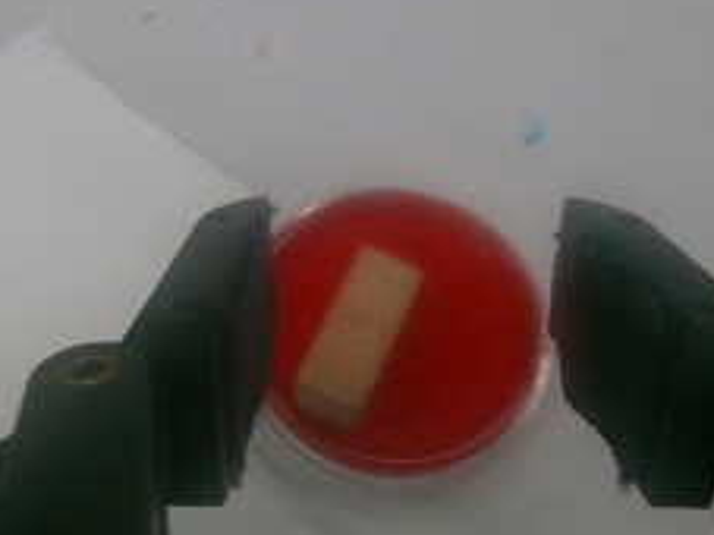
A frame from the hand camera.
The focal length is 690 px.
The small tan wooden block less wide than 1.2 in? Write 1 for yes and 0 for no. 1
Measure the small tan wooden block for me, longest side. It's 1.6 in long.
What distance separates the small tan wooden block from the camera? I'd estimate 5.8 in.
